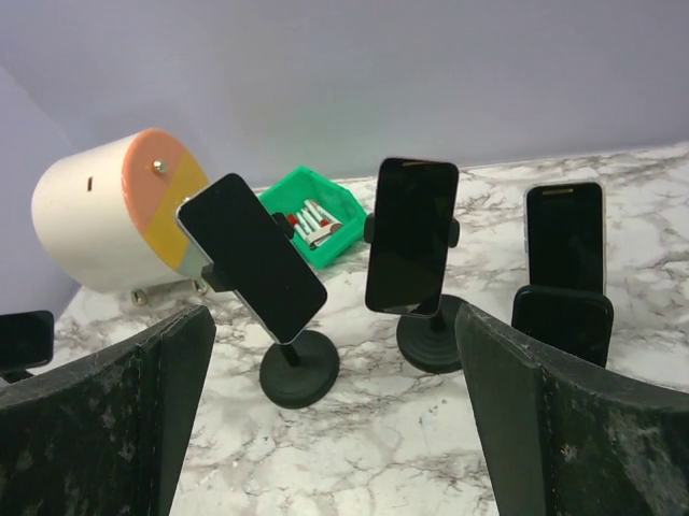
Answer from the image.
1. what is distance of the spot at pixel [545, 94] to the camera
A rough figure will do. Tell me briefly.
About 64 cm from the camera.
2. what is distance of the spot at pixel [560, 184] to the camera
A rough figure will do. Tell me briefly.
About 42 cm from the camera.
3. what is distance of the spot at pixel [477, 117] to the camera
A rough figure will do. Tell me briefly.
About 69 cm from the camera.
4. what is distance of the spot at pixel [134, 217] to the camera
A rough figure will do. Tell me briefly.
About 57 cm from the camera.
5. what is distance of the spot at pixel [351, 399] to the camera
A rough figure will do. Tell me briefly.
About 53 cm from the camera.
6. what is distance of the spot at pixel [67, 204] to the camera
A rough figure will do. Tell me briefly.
About 59 cm from the camera.
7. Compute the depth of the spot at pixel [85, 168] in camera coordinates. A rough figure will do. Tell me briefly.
Close to 60 cm.
